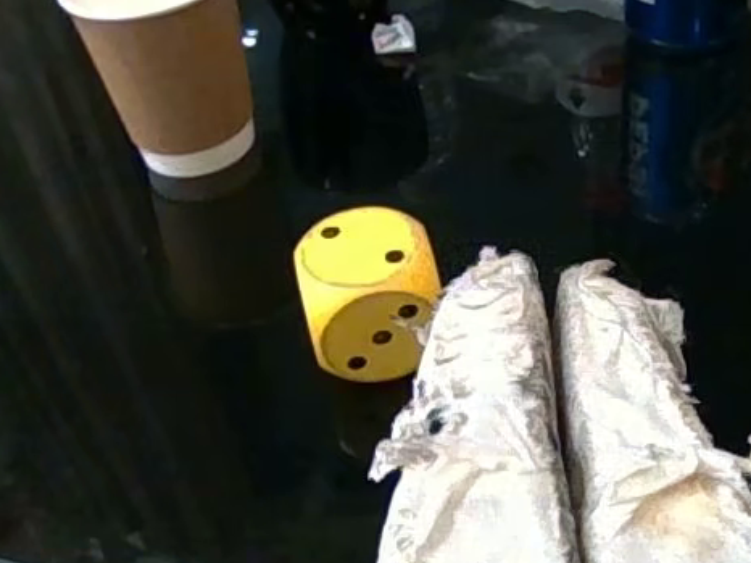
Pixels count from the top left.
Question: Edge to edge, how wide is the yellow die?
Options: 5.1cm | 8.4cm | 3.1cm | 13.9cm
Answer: 5.1cm

